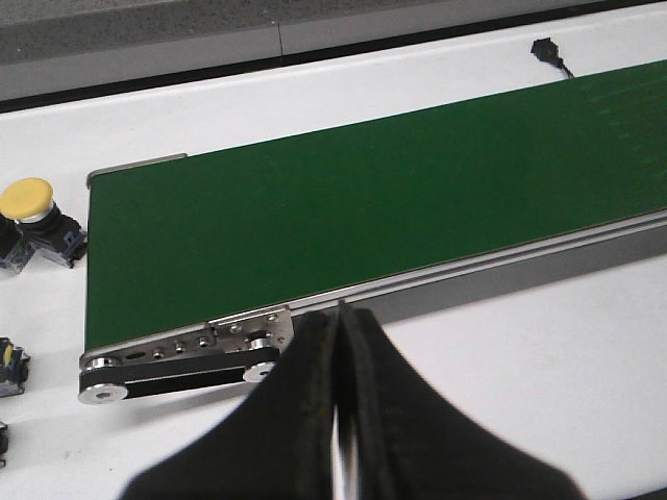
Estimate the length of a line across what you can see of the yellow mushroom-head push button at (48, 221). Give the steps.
Actual size ≈ 7.8 cm
Endpoints: (12, 184), (81, 256)
Apparent size = √((81 − 12)² + (256 − 184)²) = 100 px
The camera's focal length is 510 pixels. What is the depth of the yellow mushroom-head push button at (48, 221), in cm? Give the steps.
Depth = focal length × actual size / apparent size = 510 × 7.8 / 100 = 39.8 cm
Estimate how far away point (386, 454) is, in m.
0.066
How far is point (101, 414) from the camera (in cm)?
36.2
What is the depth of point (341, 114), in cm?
53.3
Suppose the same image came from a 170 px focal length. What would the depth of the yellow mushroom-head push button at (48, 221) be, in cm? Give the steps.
Depth = focal length × actual size / apparent size = 170 × 7.8 / 100 = 13.3 cm
